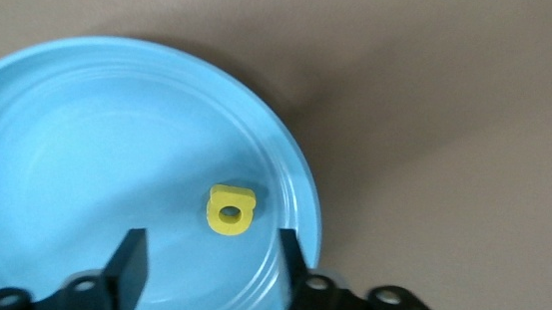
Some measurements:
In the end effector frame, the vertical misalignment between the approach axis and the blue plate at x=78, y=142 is 4 cm up.
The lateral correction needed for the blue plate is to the left.
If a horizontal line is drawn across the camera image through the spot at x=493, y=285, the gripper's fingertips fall above it.
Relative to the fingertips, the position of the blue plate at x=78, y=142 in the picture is higher.
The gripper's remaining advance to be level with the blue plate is 3 cm.
